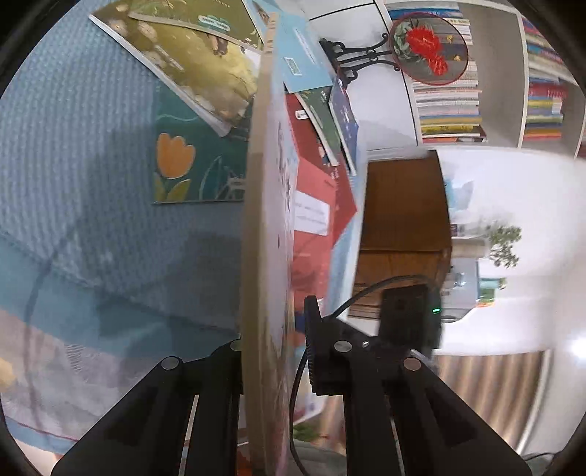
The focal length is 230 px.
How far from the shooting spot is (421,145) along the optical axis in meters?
0.594

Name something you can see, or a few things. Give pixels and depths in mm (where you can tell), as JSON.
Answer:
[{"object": "blue cloth", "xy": [73, 154]}, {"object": "shelf", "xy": [451, 95], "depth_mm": 418}, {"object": "green book", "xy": [322, 117], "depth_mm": 301}, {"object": "tulip book", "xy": [190, 165], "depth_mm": 144}, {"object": "round flower ornament", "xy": [430, 48]}, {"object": "dark blue book", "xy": [346, 117], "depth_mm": 430}]

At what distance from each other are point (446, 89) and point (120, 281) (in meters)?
0.774

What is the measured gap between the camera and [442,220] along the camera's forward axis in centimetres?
49.6

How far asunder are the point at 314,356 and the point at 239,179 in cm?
15.5

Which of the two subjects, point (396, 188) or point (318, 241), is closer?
point (318, 241)

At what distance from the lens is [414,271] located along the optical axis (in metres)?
0.595

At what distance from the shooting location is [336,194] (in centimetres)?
35.2

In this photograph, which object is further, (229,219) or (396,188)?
(396,188)

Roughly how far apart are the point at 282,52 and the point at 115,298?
31.2 centimetres

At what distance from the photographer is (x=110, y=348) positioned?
94 mm

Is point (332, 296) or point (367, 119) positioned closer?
point (332, 296)

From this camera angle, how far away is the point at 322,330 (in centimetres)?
9.5

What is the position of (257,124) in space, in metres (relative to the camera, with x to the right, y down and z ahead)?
(-0.011, -0.038, 0.064)

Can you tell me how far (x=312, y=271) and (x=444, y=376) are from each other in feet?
5.362

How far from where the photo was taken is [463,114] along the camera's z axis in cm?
44.9

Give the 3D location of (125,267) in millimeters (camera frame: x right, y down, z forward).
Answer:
(-99, 14, 108)

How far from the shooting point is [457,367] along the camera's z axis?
1.106m
